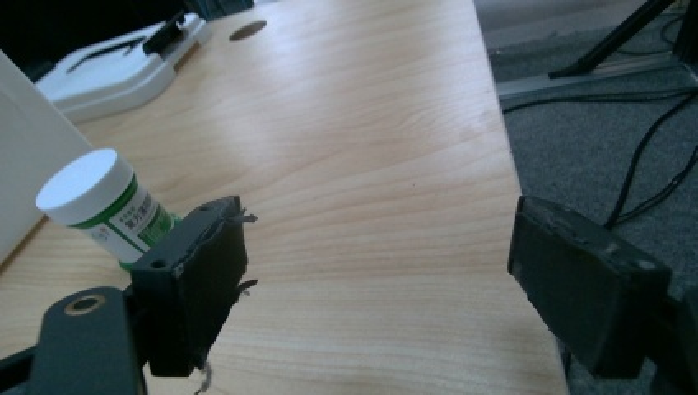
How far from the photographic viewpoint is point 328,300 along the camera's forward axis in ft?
0.470

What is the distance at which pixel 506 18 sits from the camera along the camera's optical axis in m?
1.262

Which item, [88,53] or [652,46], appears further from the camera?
[652,46]

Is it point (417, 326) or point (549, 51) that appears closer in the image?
point (417, 326)

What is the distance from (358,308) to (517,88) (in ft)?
3.967

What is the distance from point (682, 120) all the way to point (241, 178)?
110.2 centimetres

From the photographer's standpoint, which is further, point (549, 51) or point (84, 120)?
point (549, 51)

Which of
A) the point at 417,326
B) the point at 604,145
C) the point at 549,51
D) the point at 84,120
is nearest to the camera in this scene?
the point at 417,326

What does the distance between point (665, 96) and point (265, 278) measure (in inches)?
47.30

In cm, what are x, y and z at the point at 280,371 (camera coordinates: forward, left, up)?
(12.9, 2.4, -6.3)

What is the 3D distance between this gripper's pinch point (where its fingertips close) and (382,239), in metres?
0.046

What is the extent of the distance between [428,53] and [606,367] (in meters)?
0.237

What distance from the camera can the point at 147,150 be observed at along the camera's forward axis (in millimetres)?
289

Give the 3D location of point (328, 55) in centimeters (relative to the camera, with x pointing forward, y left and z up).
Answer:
(31.0, 1.7, 12.3)

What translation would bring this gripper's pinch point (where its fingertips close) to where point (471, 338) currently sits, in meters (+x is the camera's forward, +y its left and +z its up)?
(0.005, -0.032, -0.040)

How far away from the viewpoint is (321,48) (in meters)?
0.326

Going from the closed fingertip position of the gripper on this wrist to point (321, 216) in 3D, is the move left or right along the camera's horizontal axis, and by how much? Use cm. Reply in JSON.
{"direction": "left", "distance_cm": 2.2}

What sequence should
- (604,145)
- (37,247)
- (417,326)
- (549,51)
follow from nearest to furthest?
(417,326)
(37,247)
(604,145)
(549,51)

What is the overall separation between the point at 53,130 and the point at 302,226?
227mm

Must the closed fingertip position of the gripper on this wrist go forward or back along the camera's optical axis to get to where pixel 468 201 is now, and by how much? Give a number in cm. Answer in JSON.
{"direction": "forward", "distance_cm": 4.4}

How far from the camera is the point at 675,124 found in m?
0.863

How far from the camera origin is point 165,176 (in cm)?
25.1

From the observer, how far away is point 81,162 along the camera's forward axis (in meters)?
0.175

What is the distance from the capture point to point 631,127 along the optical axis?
897 millimetres

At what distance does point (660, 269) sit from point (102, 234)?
7.98 inches

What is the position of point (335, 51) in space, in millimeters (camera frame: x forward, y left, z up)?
(312, 12, 127)

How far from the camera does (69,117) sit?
0.379m
